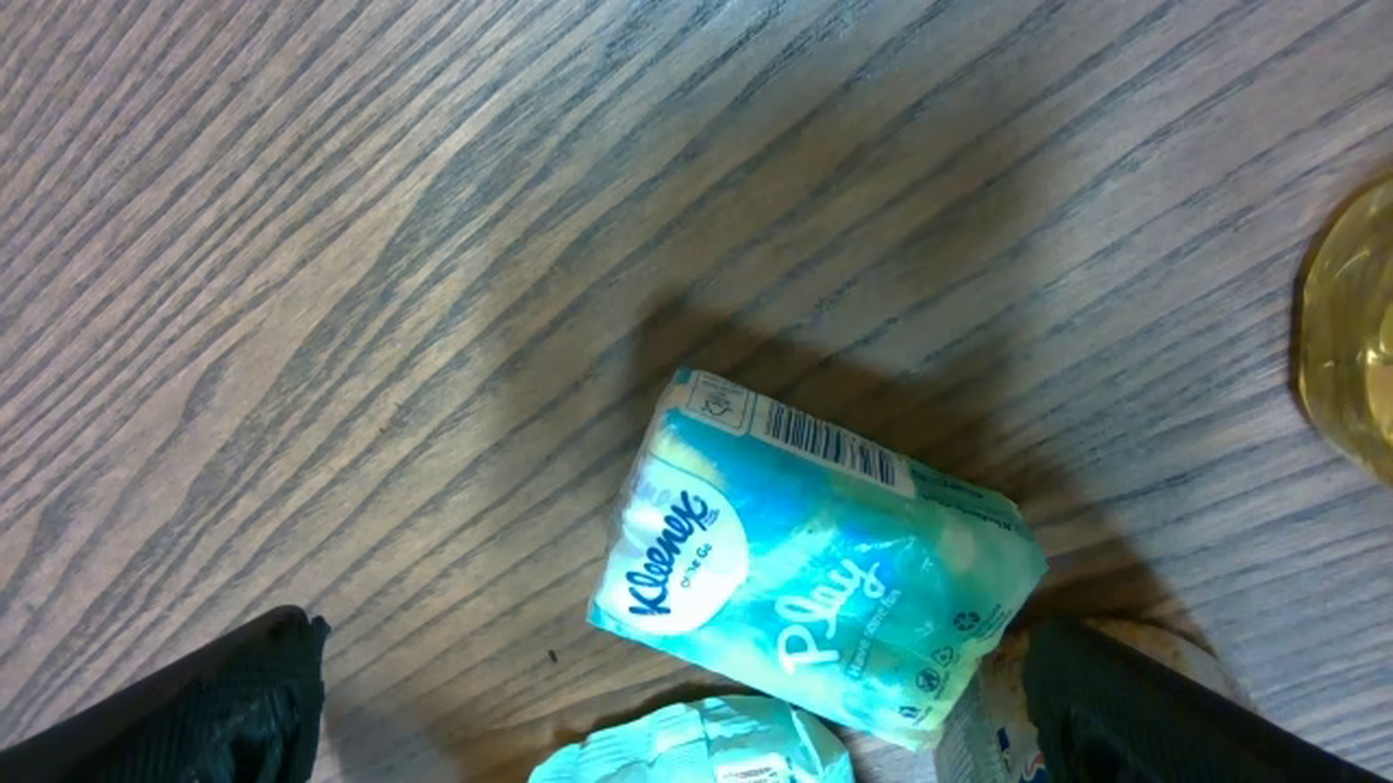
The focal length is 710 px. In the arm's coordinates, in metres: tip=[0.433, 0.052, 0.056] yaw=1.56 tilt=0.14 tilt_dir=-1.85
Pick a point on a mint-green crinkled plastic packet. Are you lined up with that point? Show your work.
Mint-green crinkled plastic packet: pixel (819, 568)
Going straight down, the gripper lands at: (716, 510)
Gap right in the image ~ 0.019 m
Gap up in the image ~ -0.011 m
Image right, in the arm's axes = (cos(yaw), sin(yaw)) = (cos(1.56), sin(1.56)) = (0.011, 1.000)
Image up, in the arm's axes = (-sin(yaw), cos(yaw)) = (-1.000, 0.011)
Move = gap right * image right + gap up * image up = 0.019 * (0.011, 1.000) + (-0.011) * (-1.000, 0.011) = (0.011, 0.019) m
New position = tip + move = (0.433, 0.052) + (0.011, 0.019) = (0.444, 0.071) m
Length of the move = sqrt(0.011**2 + 0.019**2) = 0.022 m
Lined up (within 0.02 m)? 0.022 >= 0.02, so no
